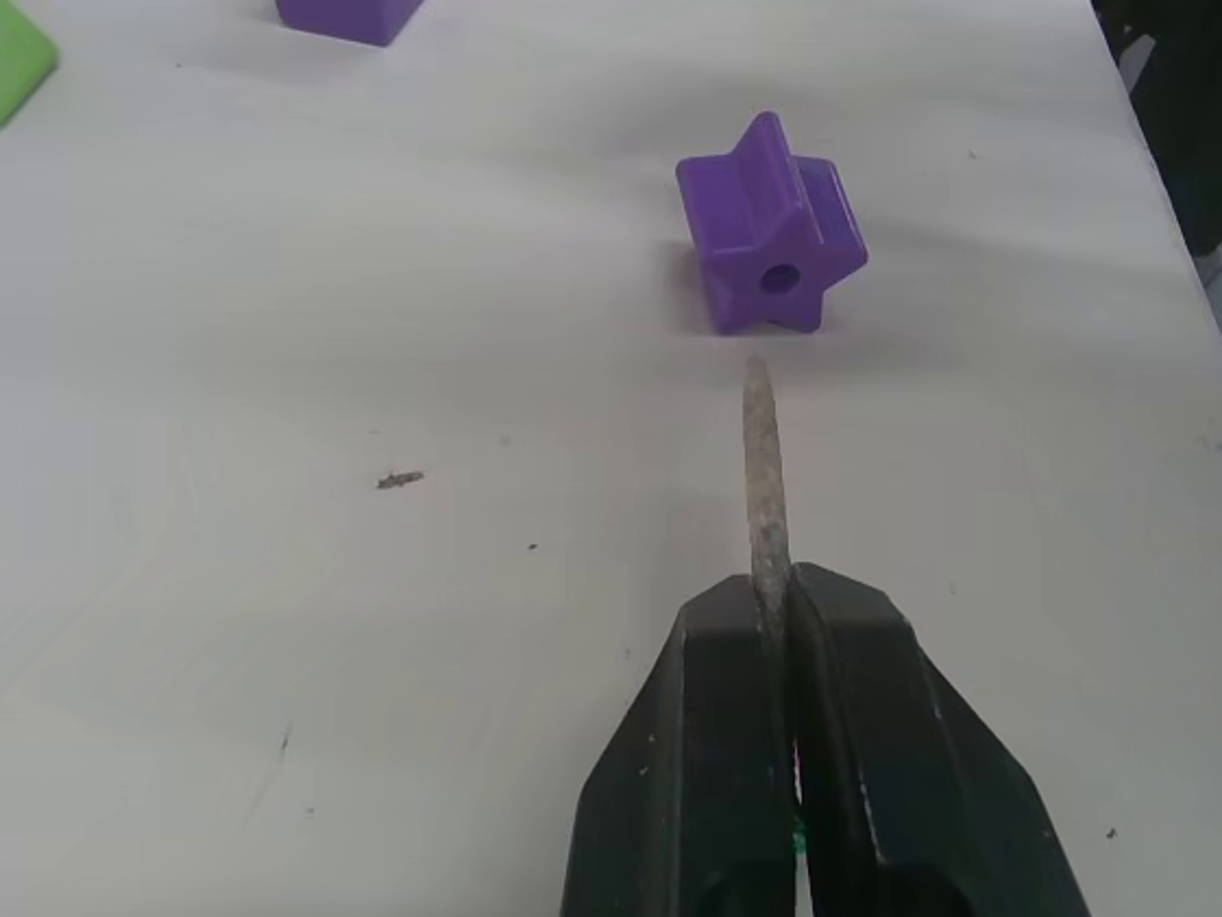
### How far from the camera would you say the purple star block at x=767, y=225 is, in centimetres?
15 centimetres

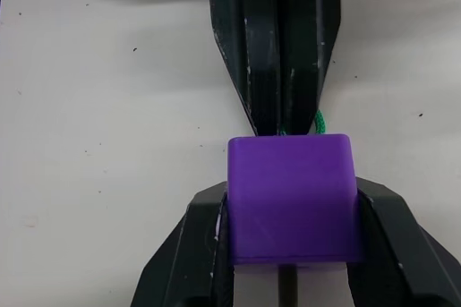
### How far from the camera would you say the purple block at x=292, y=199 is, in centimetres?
8 centimetres

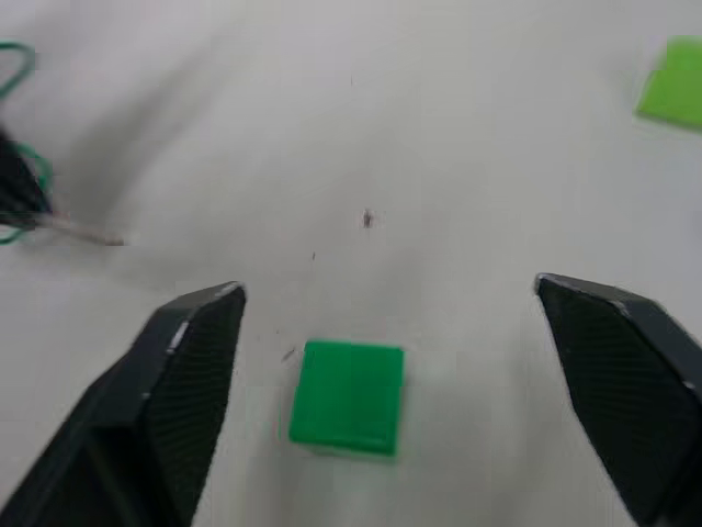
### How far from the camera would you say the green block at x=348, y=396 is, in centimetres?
12 centimetres

